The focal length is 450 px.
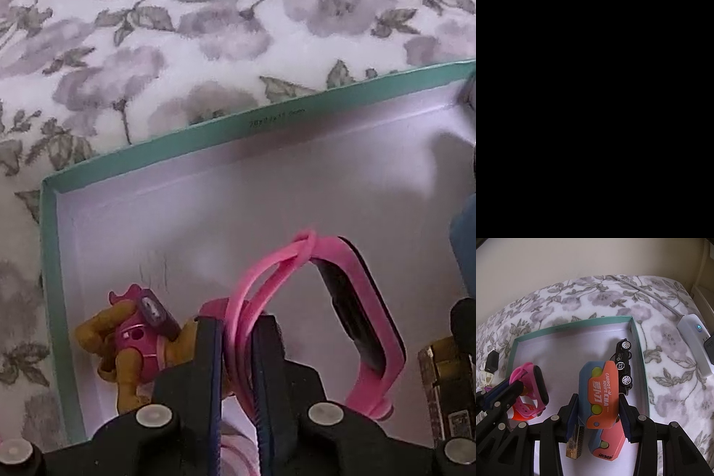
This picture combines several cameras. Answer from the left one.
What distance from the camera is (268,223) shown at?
20.4 cm

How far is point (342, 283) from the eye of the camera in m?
0.124

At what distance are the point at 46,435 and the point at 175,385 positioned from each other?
5.12 inches

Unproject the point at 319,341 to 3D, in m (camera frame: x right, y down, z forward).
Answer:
(0.034, 0.043, 0.180)

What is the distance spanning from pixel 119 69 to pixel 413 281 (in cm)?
20.8

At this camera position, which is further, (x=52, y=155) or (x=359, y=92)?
(x=52, y=155)

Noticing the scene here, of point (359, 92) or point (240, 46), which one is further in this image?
point (240, 46)

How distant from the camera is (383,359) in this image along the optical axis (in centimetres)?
12.1

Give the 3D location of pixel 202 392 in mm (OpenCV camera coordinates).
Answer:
(-7, 31, 85)

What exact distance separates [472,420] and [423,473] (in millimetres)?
96

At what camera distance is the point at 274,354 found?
100 mm

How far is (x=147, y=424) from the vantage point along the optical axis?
2.86 inches

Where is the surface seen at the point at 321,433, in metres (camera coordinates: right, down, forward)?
(0.014, 0.034, 0.071)

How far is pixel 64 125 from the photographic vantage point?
0.245 meters

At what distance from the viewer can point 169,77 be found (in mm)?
250

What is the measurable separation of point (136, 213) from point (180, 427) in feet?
0.496

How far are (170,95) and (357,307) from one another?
0.569 feet

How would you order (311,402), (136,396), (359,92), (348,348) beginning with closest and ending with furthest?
(311,402) < (136,396) < (348,348) < (359,92)

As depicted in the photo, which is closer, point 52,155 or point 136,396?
point 136,396

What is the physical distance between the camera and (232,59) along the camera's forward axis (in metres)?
0.250

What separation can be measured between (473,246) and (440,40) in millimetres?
166

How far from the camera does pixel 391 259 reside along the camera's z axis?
0.190m

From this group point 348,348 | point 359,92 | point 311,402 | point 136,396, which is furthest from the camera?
point 359,92
